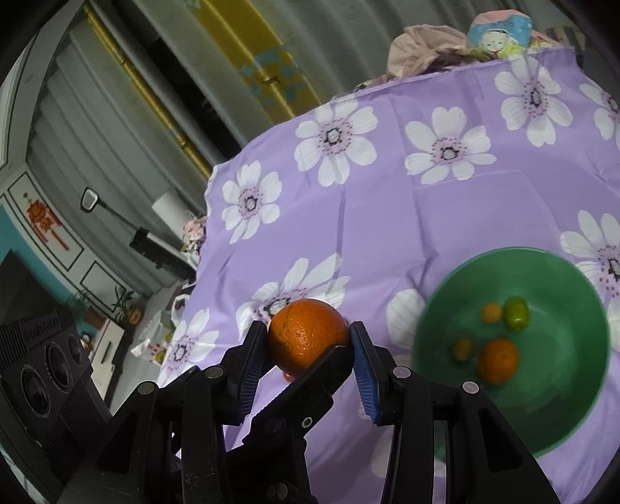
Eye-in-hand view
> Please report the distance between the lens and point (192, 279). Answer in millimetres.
About 1504 mm
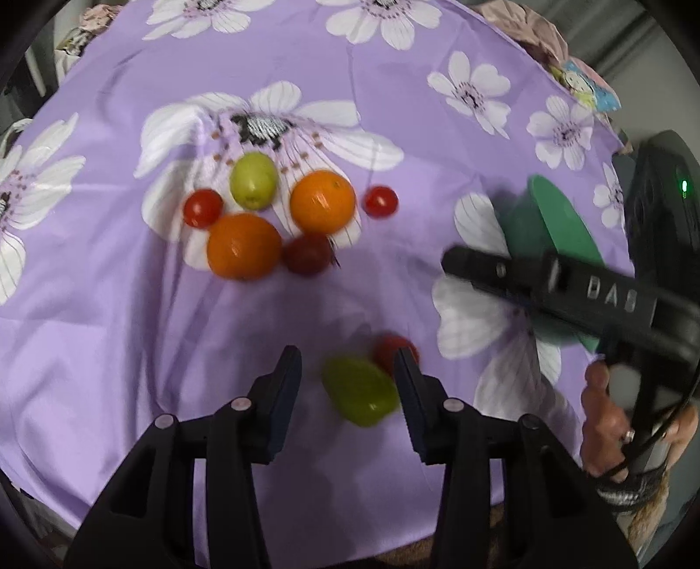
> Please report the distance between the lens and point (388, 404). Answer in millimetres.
About 125 mm
